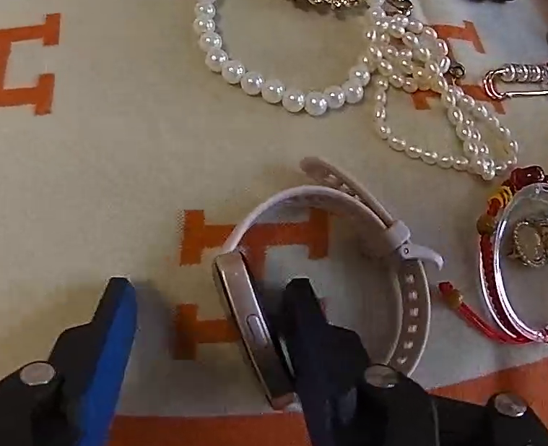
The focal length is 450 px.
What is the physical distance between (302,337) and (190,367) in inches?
1.70

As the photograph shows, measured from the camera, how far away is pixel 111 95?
0.137m

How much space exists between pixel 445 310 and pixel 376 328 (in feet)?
0.085

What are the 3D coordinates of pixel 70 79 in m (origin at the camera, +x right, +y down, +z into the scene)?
(-0.070, -0.049, 0.136)

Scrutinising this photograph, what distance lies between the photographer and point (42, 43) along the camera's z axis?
0.137 metres

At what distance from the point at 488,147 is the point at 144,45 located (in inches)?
5.26

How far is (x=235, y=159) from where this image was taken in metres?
0.140

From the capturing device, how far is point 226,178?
0.138m

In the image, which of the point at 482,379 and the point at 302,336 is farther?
the point at 482,379

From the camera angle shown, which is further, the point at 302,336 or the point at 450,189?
the point at 450,189

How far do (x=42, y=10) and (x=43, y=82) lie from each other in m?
0.034

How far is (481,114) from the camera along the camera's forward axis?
0.507ft

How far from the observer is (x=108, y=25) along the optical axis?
14.3cm

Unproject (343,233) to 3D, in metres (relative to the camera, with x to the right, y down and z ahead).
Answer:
(0.022, 0.004, 0.140)

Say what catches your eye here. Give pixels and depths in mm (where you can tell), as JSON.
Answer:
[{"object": "pale pink watch", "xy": [256, 333], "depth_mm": 116}, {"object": "pearl bracelet", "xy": [256, 66]}, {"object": "silver pin", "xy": [523, 80], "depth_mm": 167}, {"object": "cream blanket", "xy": [32, 152], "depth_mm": 129}, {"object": "finer pearl strand", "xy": [444, 116]}]

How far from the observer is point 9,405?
0.217 ft

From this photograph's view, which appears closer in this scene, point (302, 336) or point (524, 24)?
point (302, 336)

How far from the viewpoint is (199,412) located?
12.2 cm
